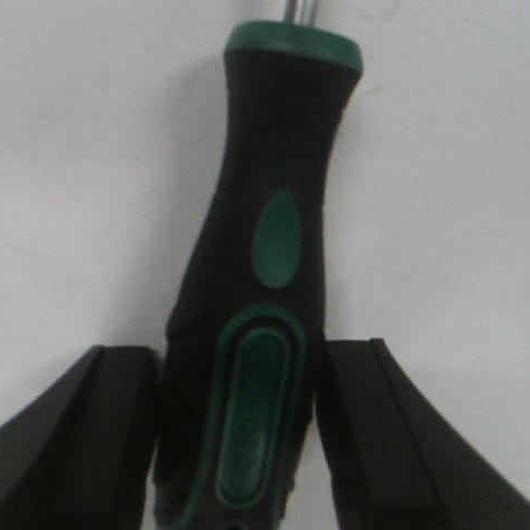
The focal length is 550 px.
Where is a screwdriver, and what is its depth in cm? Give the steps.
Location: (246, 345)
Edges: (190, 258), (323, 276)
Size in the image = √((323 - 190)² + (276 - 258)²) = 134 px
Physical size ≈ 2.5 cm
Depth = focal length · physical size / size in the image = 550 · 2.5 / 134 = 10.3 cm
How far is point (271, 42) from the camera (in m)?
0.09
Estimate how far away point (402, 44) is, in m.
0.11
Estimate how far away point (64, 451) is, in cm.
8.0
